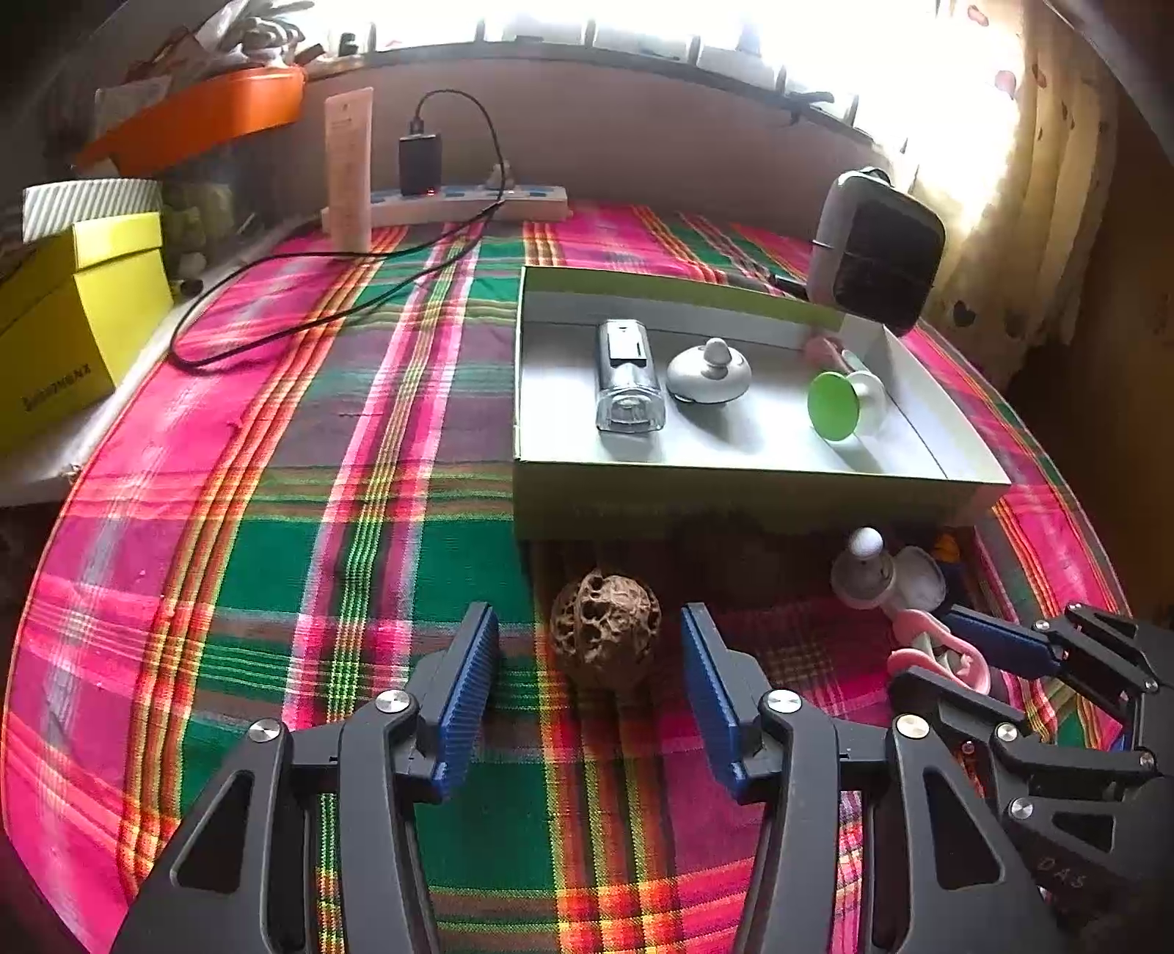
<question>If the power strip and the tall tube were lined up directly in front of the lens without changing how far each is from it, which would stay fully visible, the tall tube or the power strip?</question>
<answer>the tall tube</answer>
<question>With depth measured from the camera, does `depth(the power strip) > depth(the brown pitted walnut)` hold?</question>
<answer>yes</answer>
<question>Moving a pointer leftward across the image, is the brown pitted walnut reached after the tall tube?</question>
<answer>no</answer>
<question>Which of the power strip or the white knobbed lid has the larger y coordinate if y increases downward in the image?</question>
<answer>the white knobbed lid</answer>
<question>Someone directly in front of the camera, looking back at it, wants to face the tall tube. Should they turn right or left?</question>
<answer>right</answer>
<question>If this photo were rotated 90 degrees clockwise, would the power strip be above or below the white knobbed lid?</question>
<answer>above</answer>
